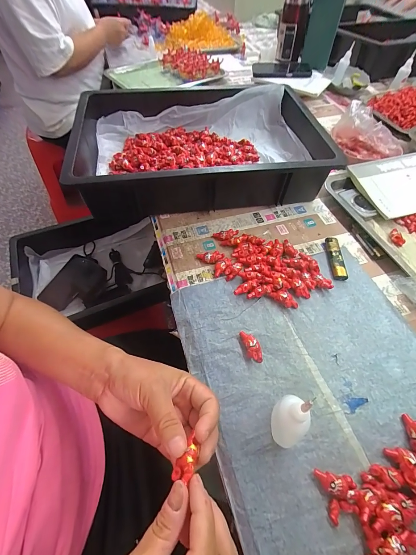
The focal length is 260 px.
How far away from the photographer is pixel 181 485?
7.73 inches

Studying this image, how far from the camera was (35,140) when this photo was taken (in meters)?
1.129

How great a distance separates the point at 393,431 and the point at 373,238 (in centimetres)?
27.6

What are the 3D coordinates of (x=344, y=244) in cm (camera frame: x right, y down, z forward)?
(23.3, -5.7, 44.9)

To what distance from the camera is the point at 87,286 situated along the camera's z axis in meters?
0.621

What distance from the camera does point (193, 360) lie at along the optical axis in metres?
0.330

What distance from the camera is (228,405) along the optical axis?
0.986 ft

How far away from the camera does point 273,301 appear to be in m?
0.378

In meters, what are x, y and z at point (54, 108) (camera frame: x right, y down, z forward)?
(-0.592, -0.652, 1.017)

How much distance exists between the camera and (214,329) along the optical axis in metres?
0.352

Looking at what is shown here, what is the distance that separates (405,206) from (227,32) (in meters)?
1.149

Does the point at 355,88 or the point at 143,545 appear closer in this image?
the point at 143,545

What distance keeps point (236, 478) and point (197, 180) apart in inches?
15.17

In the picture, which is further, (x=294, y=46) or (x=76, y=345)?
(x=294, y=46)

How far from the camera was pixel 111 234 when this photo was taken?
78.5 cm

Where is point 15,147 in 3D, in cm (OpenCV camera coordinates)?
(-141.1, -95.0, 193.0)

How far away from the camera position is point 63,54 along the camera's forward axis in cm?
89.7

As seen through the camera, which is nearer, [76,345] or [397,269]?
[76,345]

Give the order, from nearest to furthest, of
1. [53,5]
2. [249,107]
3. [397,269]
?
[397,269] → [249,107] → [53,5]

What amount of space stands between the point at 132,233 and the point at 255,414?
62.7 cm

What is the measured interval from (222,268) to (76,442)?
0.952 ft

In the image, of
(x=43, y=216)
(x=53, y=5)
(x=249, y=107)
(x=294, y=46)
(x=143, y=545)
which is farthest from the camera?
(x=43, y=216)

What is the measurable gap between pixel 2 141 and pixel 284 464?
2712 millimetres
